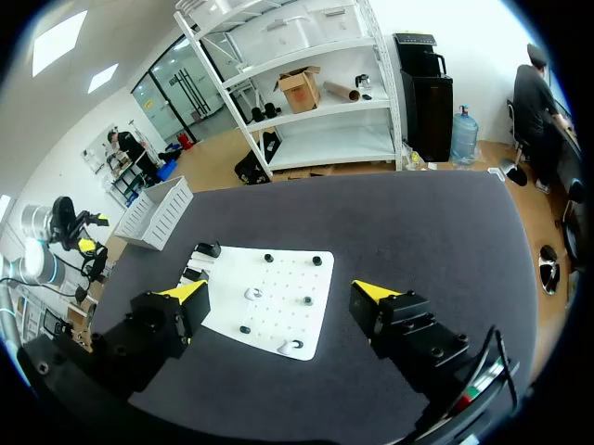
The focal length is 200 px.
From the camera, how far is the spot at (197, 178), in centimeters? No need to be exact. 261 centimeters.
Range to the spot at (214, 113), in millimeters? 3403 millimeters.
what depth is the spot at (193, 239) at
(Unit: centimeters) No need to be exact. 44 centimeters.
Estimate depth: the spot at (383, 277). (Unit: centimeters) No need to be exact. 23 centimeters.
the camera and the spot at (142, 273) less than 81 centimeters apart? Yes.
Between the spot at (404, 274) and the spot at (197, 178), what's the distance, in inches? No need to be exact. 112 inches.
